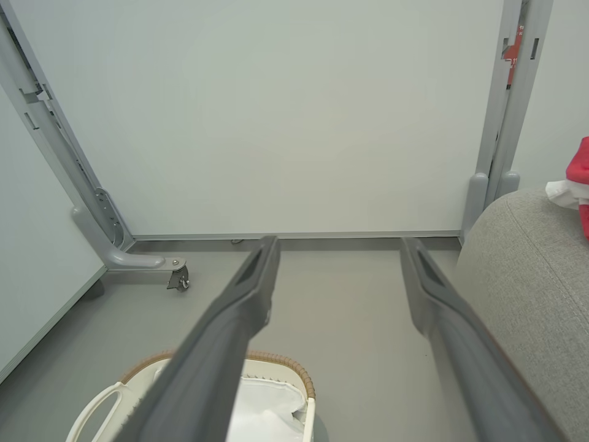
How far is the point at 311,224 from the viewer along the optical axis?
81.3cm

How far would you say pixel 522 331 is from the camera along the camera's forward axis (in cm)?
27.7

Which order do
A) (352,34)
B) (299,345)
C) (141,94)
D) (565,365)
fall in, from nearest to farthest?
(565,365) → (352,34) → (299,345) → (141,94)

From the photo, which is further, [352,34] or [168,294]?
[168,294]

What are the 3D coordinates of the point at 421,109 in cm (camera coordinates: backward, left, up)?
(-59.9, -26.3, 23.1)

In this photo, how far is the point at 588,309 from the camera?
0.23 meters

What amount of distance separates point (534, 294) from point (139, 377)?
1.781 feet

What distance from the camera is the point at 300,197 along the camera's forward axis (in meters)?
0.77

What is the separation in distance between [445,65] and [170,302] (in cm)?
83.6

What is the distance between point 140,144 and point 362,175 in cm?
54.9

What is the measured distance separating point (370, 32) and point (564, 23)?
1.134 ft

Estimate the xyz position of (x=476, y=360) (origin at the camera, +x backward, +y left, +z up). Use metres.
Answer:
(-0.059, -0.038, -0.029)

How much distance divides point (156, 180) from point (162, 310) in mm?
333

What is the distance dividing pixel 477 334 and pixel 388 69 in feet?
2.03

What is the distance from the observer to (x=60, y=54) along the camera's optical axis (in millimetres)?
686

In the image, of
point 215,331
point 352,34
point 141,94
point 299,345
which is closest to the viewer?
point 215,331

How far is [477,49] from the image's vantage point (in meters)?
0.52

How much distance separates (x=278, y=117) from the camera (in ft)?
2.20

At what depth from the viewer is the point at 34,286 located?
26.39 inches

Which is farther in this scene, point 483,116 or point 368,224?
point 368,224

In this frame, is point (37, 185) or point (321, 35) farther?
point (37, 185)

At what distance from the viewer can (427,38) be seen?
1.741ft

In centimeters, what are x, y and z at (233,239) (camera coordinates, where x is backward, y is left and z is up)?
(-90.1, 17.4, -5.5)
